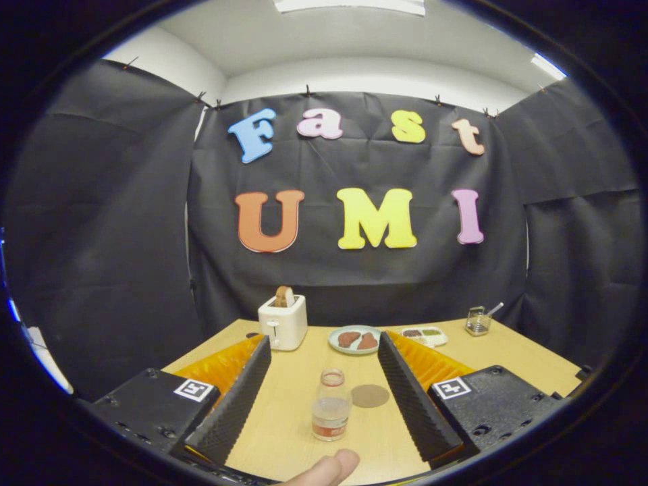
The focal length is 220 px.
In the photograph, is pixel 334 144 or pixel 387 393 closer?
pixel 387 393

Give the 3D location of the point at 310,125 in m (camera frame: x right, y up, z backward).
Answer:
(-0.066, 0.688, -0.976)

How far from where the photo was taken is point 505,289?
2.797ft

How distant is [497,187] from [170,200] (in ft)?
5.428

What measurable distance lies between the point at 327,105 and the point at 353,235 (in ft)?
2.724

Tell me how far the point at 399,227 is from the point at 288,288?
21.51 inches

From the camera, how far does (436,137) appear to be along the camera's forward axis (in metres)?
0.935

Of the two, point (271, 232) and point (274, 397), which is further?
point (271, 232)

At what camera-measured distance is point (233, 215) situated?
0.976 m

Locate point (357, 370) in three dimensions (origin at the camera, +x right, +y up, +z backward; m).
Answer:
(0.088, -0.379, -0.482)

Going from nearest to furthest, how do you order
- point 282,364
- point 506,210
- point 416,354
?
1. point 416,354
2. point 282,364
3. point 506,210

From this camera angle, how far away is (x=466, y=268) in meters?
0.881

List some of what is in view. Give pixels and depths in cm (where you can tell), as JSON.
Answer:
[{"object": "wooden table", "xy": [282, 431]}, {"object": "small white tray", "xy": [424, 335], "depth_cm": 64.7}, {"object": "wire holder", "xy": [478, 320]}, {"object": "white toaster", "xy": [284, 325], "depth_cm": 61.4}, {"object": "round brown coaster", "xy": [369, 396], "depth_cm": 36.3}, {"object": "small clear bottle", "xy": [330, 418]}]

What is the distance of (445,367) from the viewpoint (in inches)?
3.21

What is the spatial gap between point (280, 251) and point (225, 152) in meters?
0.681

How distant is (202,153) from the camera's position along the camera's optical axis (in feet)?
3.137

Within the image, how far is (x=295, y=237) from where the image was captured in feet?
3.073

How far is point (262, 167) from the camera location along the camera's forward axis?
0.976m
